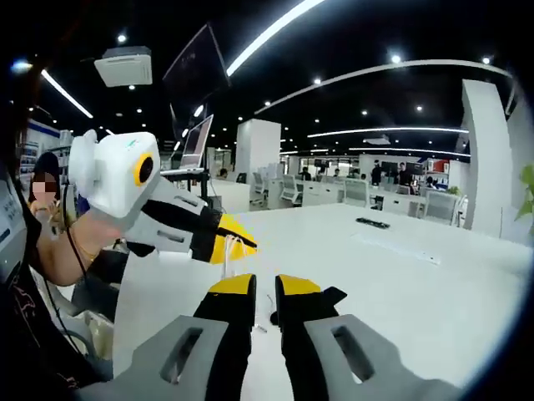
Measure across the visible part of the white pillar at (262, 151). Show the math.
Physical size ≈ 124.2 cm
Opposite edges: (236, 149), (278, 153)
Size in pixels = √((278 − 236)² + (153 − 149)²) = 42 px
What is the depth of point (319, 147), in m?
5.145
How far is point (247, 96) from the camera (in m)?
3.589
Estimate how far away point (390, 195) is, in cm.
203.7
